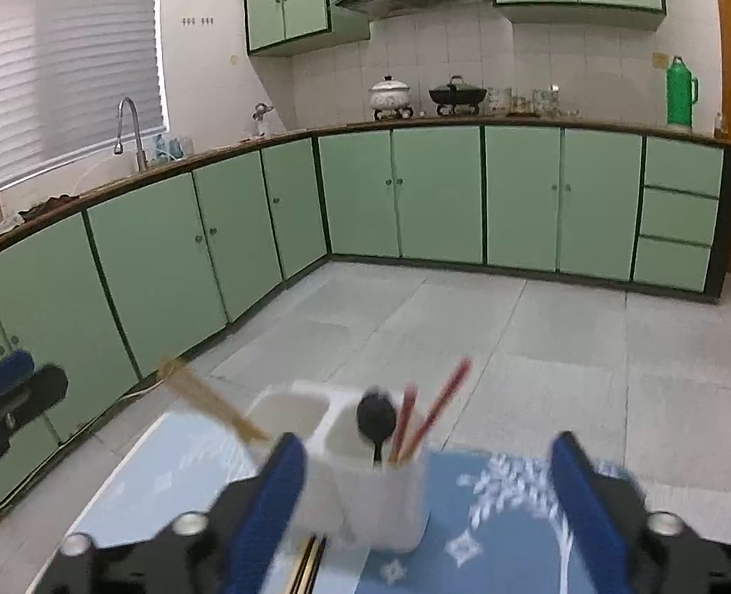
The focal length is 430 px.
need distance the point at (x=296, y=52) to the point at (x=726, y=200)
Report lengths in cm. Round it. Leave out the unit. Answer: 265
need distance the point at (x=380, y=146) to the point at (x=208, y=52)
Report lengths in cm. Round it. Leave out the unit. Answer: 122
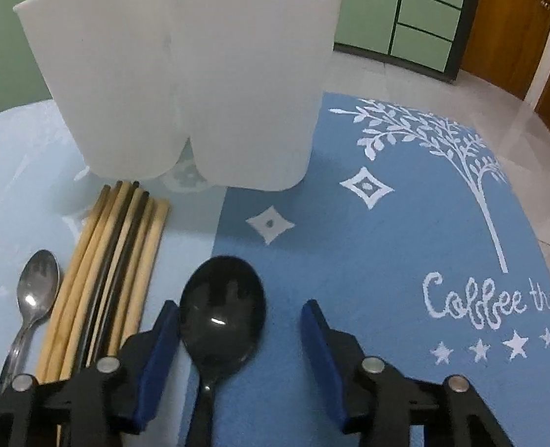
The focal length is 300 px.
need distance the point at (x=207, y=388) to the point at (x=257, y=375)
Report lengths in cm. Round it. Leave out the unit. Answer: 2
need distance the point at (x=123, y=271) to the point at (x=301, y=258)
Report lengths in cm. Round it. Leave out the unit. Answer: 8
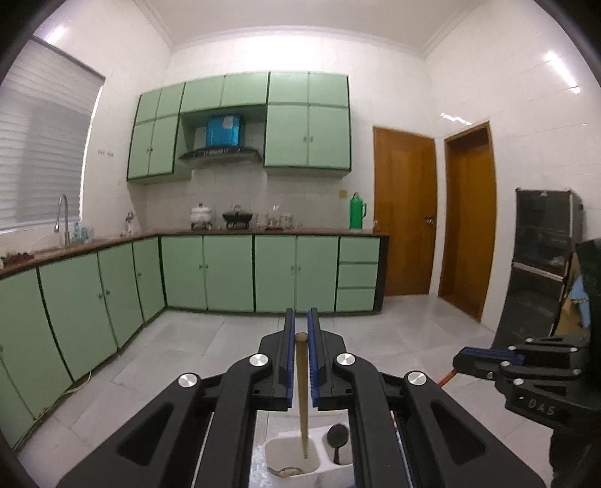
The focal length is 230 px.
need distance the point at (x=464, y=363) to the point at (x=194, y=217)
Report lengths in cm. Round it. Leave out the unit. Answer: 228
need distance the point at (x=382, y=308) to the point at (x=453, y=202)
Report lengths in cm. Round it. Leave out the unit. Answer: 156
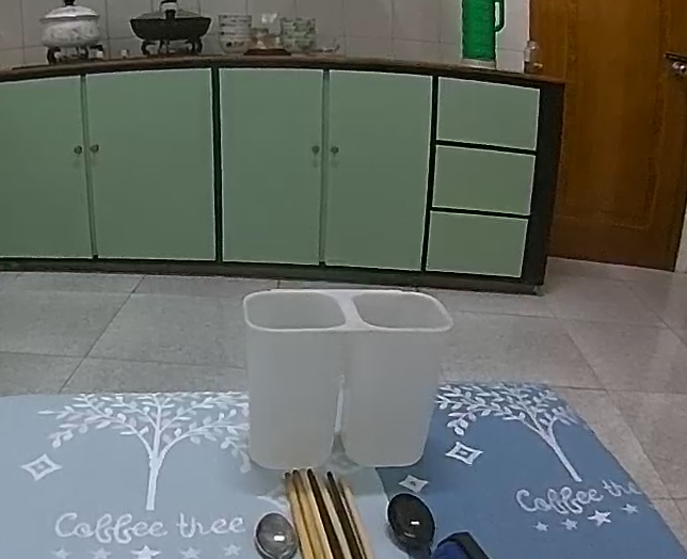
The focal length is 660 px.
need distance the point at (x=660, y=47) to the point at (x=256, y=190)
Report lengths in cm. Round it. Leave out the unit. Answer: 196
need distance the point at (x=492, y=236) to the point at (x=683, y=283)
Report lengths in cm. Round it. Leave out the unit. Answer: 118
